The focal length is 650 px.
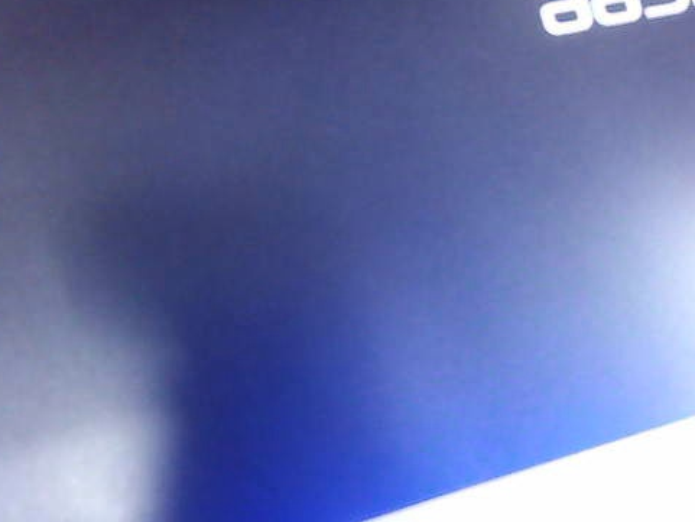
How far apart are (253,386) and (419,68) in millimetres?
53

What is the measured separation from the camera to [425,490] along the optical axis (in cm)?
9.2

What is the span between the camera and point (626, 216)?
0.101 meters

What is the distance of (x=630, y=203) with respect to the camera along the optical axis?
0.331 ft

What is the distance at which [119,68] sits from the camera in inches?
3.70

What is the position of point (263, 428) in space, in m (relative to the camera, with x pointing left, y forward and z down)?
(0.011, 0.090, 0.023)

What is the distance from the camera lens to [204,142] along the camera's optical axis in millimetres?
94

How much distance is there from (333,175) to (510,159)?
2.7 centimetres

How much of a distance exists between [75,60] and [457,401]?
0.072 metres

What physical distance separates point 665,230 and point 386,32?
5.3 cm

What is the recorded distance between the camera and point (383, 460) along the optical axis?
0.300 ft

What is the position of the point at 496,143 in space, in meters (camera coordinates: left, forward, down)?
(-0.023, 0.099, -0.018)

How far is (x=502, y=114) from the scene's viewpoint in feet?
0.328

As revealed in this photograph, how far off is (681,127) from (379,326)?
2.29 inches

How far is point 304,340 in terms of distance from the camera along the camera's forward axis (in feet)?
0.302

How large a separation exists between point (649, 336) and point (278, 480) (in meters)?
0.059

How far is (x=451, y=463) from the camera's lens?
0.093 metres

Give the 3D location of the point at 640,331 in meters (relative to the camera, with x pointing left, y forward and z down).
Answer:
(-0.044, 0.099, 0.011)
